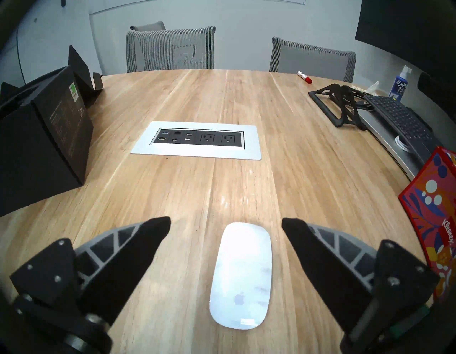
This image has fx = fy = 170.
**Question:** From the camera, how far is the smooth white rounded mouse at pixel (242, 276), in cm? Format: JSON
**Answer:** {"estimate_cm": 16}

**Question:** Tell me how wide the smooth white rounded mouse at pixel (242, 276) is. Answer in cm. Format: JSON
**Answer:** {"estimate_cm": 6}

